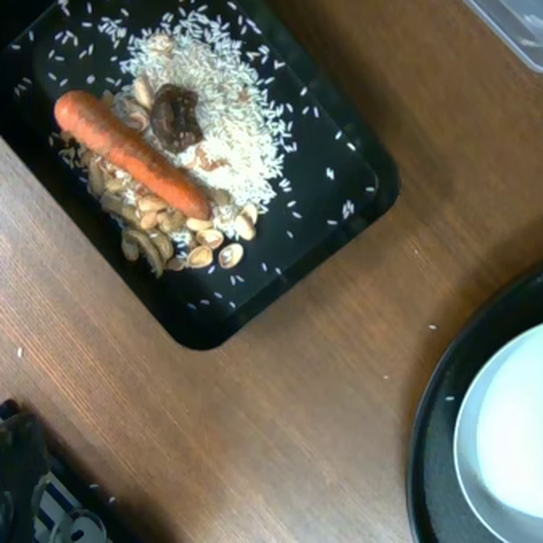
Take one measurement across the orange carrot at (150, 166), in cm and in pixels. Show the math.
Real span ≈ 12.1 cm
Opposite edges: (59, 98), (210, 211)
Span in pixels = √((210 - 59)² + (211 - 98)²) = 189 px
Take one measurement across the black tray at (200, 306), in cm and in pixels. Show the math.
Real span ≈ 19.5 cm
Opposite edges: (62, 205), (280, 23)
Span in pixels = √((280 - 62)² + (205 - 23)²) = 284 px
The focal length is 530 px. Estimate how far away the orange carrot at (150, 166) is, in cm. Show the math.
Depth = focal length × real span / span in pixels = 530 × 12.1 / 189 = 33.9 cm
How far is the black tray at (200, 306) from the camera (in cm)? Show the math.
Depth = focal length × real span / span in pixels = 530 × 19.5 / 284 = 36.4 cm
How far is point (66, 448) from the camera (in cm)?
40.1
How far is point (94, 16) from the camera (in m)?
0.364
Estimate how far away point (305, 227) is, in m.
0.376
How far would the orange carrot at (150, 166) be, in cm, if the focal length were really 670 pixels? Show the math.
Depth = focal length × real span / span in pixels = 670 × 12.1 / 189 = 42.9 cm
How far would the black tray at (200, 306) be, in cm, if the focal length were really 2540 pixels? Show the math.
Depth = focal length × real span / span in pixels = 2540 × 19.5 / 284 = 174.4 cm
